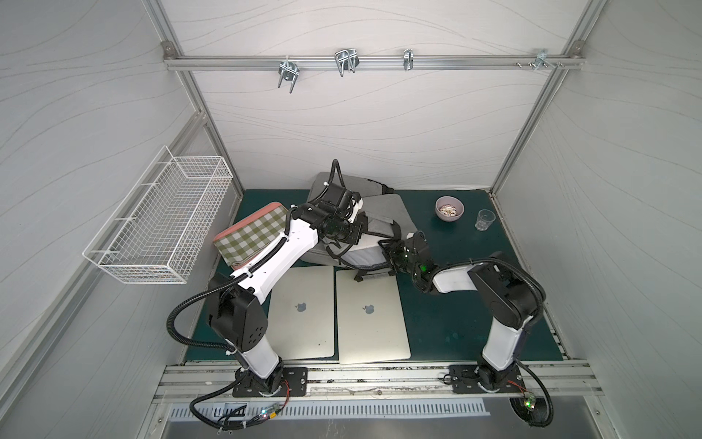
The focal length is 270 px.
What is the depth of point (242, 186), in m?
1.242
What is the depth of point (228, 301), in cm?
49.4
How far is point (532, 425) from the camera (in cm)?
69.1
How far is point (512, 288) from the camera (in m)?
0.526
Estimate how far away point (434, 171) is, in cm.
119.9
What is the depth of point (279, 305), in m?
0.893
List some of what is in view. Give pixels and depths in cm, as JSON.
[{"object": "white wire basket", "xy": [157, 233], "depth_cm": 69.7}, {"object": "white slotted cable duct", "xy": [327, 410], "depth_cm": 71.8}, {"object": "aluminium crossbar rail", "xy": [169, 63], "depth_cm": 78.3}]
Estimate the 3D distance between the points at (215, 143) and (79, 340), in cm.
72.3
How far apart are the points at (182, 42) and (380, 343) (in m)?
1.083
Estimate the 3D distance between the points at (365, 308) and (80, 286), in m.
0.689
